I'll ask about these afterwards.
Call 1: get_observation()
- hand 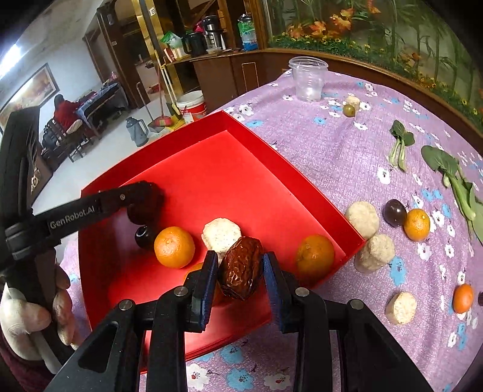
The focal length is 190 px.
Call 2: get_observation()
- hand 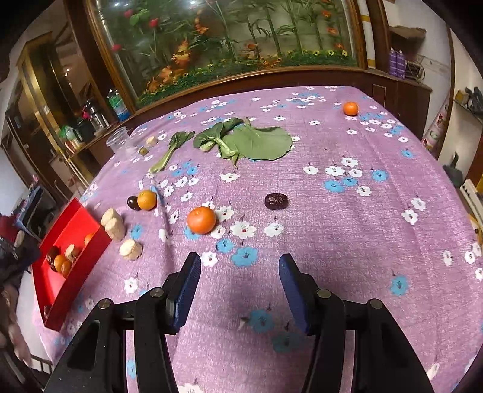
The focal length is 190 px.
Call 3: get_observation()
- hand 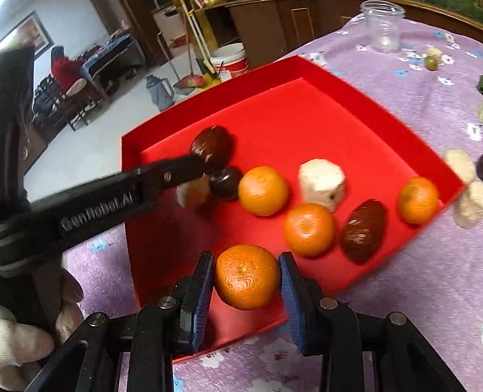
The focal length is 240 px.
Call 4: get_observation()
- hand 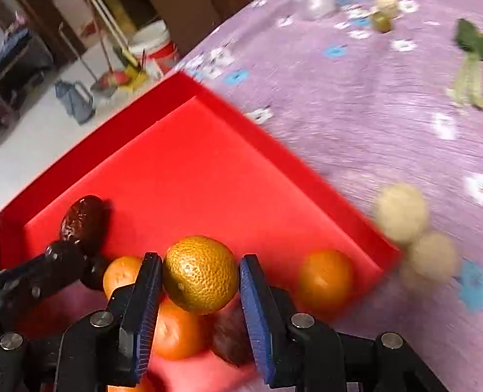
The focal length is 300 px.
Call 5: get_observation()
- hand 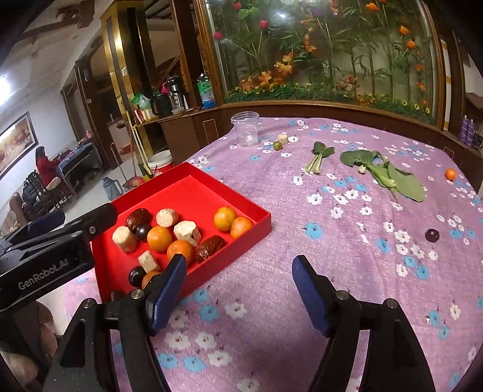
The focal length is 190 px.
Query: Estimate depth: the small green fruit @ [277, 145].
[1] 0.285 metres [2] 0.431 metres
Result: 2
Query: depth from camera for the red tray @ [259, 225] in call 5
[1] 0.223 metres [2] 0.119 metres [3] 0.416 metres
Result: 1
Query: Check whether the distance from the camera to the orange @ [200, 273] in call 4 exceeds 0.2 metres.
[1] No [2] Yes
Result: 1
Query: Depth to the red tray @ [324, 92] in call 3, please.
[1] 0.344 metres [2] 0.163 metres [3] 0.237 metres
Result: 3
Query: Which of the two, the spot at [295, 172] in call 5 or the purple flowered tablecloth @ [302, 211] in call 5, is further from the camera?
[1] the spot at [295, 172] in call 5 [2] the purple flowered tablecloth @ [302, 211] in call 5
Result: 1
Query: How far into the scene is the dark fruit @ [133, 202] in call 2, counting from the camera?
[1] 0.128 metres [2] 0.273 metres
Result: 2
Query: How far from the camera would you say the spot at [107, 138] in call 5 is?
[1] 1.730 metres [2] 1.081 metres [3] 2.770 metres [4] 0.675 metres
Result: 3
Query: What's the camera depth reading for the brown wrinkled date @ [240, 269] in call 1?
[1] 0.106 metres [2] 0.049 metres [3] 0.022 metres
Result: 1
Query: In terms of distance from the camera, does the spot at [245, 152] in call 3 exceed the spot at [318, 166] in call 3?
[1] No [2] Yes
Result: 2
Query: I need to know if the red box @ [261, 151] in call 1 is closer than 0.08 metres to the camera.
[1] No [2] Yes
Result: 1
